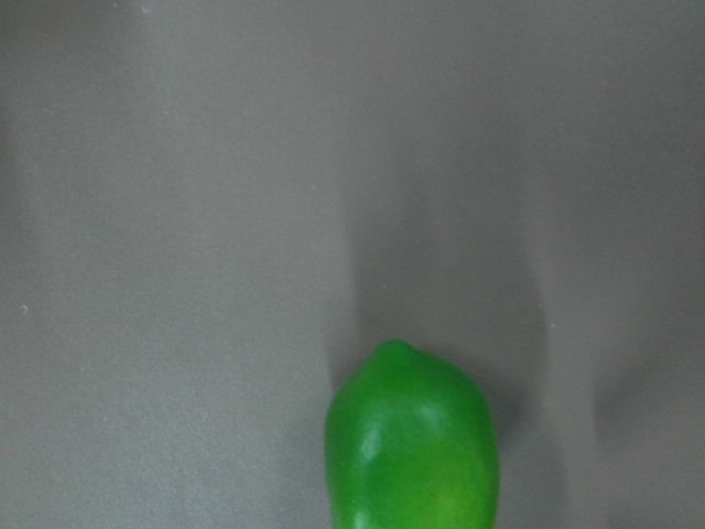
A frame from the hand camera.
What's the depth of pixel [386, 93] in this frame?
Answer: 15.9 cm
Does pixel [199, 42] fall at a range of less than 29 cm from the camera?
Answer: yes
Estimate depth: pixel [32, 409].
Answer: 19.0 cm
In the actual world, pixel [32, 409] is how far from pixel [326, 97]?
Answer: 15.6 cm
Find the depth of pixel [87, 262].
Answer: 17.8 cm
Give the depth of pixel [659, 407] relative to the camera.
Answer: 16.6 cm
